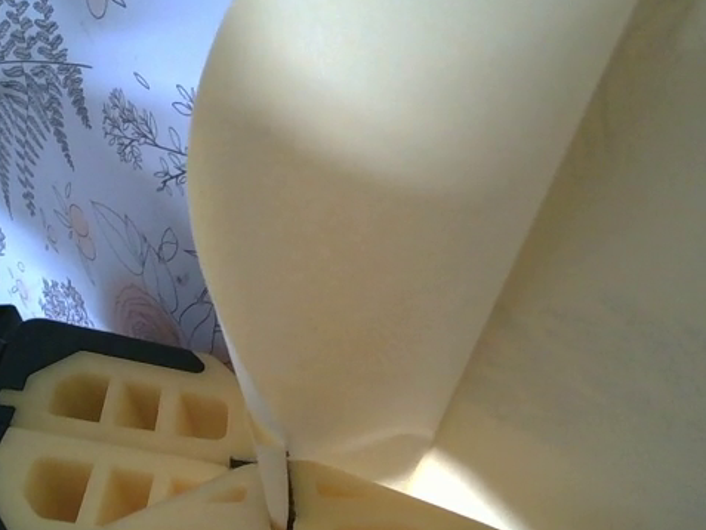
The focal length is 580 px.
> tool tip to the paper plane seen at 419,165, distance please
That's about 5.6 centimetres.
